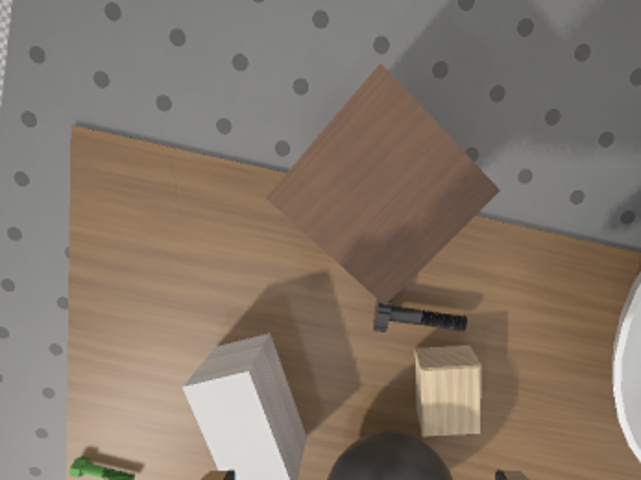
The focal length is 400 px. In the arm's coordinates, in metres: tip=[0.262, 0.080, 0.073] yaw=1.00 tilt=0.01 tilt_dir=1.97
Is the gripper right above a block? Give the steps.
Block: at (447, 390)
Where the gripper would land: (364, 362)
Error right in the picture ≈ 0.040 m
Error up in the picture ≈ -0.003 m
Picture right, in the arm's axes = (cos(yaw), sin(yaw)) = (cos(1.00), sin(1.00)) = (0.540, 0.841)
Picture up, in the arm's axes = (-sin(yaw), cos(yaw)) = (-0.841, 0.540)
Move = error right · picture right + error up · picture up = 0.040 · (0.540, 0.841) + (-0.003) · (-0.841, 0.540) = (0.024, 0.032) m
Goal = tip + move = (0.262, 0.080) + (0.024, 0.032) = (0.286, 0.112) m
Length of the move = √(0.024² + 0.032²) = 0.040 m
Lined up (within 0.02 m)? 0.040 ≥ 0.02, so no
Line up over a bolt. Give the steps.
Bolt: at (414, 318)
Where the gripper would land: (364, 362)
Error right in the picture ≈ 0.024 m
Error up in the picture ≈ 0.031 m
Picture right, in the arm's axes = (cos(yaw), sin(yaw)) = (cos(1.00), sin(1.00)) = (0.540, 0.841)
Picture up, in the arm's axes = (-sin(yaw), cos(yaw)) = (-0.841, 0.540)
Move = error right · picture right + error up · picture up = 0.024 · (0.540, 0.841) + 0.031 · (-0.841, 0.540) = (-0.013, 0.037) m
Goal = tip + move = (0.262, 0.080) + (-0.013, 0.037) = (0.249, 0.117) m
Length of the move = √((-0.013)² + 0.037²) = 0.039 m
Lined up to begin with (within 0.02 m)? 0.039 ≥ 0.02, so no
